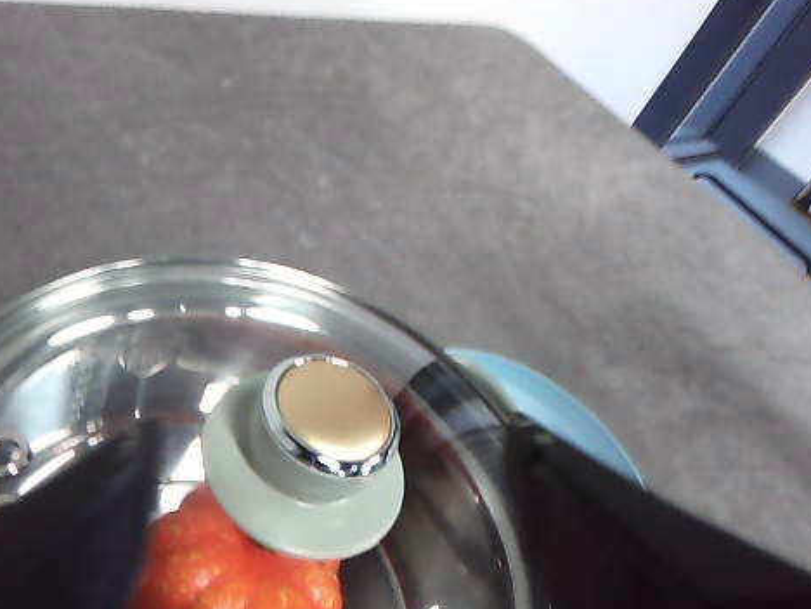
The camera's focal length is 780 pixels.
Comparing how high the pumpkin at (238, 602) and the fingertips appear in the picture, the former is lower.
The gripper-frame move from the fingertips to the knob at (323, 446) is 0.4 cm to the left, 5.3 cm down and 8.3 cm forward.
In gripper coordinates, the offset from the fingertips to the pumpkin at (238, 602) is 3.4 cm to the left, 13.0 cm down and 10.5 cm forward.
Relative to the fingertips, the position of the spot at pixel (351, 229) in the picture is higher.
